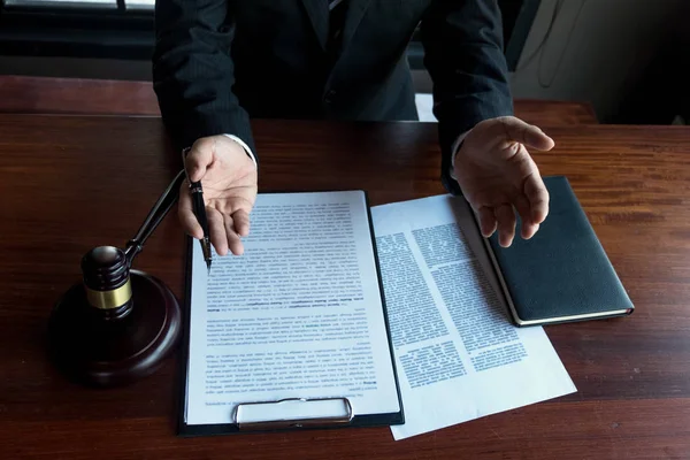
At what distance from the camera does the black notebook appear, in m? 1.146 meters
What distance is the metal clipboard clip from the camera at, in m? 0.993 meters
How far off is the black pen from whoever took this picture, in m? 1.053 meters
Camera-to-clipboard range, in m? 0.997 meters
